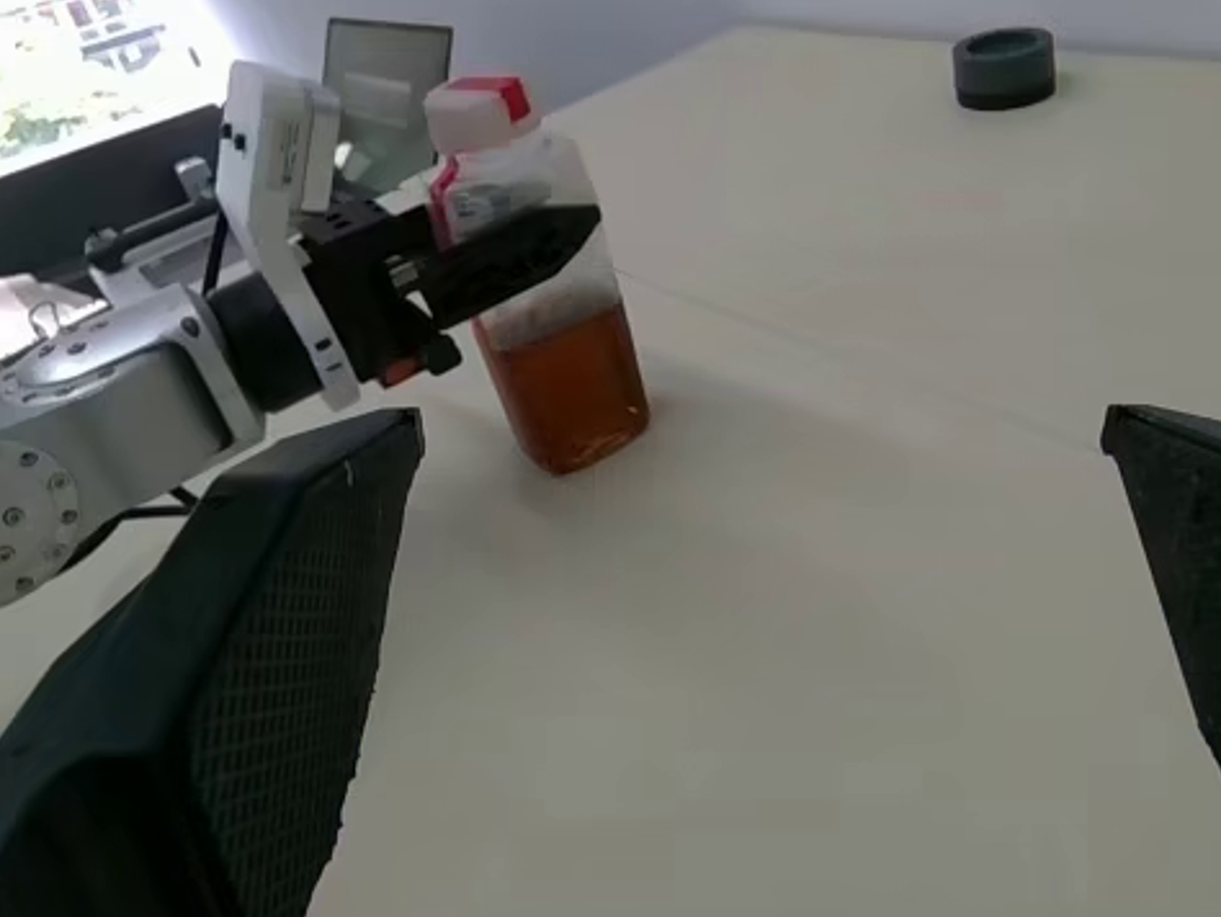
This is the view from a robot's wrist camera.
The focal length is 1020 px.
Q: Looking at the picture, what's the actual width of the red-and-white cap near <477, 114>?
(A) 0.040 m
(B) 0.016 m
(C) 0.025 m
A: (A)
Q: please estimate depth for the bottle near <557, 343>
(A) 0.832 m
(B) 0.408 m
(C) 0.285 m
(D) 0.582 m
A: (B)
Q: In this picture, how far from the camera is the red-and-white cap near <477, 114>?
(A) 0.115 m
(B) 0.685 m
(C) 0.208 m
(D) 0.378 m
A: (D)
